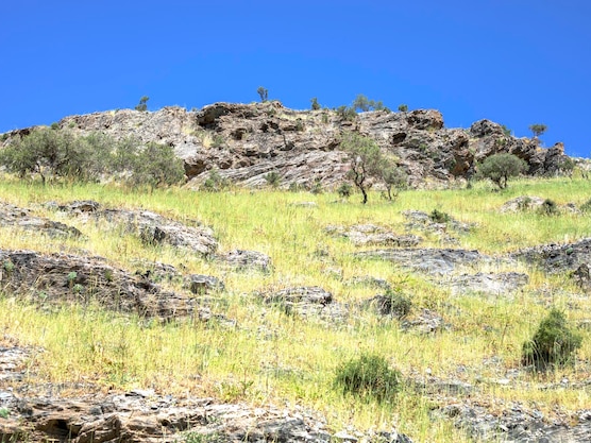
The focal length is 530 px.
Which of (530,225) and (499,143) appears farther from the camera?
(499,143)

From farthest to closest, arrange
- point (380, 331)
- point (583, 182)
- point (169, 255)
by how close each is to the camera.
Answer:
point (583, 182) → point (169, 255) → point (380, 331)

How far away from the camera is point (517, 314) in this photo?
11.2 m

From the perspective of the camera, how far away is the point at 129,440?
13.6ft

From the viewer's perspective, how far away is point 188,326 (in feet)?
26.9

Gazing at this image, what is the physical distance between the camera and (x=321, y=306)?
10394mm

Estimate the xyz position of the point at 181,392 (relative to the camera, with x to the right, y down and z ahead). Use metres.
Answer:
(-1.06, 1.58, 4.94)

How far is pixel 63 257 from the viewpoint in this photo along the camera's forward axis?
896 centimetres

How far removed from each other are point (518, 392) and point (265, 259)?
7.31 m

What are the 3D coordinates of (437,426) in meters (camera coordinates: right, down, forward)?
(1.52, 2.20, 5.71)

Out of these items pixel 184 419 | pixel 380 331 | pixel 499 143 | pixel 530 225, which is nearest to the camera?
pixel 184 419

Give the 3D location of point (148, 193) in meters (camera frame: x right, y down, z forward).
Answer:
(-5.85, -1.10, 21.25)

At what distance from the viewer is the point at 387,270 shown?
13961 mm

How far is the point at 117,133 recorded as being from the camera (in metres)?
40.7

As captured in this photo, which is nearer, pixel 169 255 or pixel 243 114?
pixel 169 255

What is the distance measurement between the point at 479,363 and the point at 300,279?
4742mm

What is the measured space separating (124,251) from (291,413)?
7.55 metres

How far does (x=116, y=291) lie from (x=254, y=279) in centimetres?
352

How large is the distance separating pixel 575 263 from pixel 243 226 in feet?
32.5

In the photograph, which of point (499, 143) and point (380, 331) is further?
point (499, 143)

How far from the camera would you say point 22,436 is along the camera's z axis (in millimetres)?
4099

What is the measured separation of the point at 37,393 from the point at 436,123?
41.4m

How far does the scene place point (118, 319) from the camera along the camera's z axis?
7.85 meters
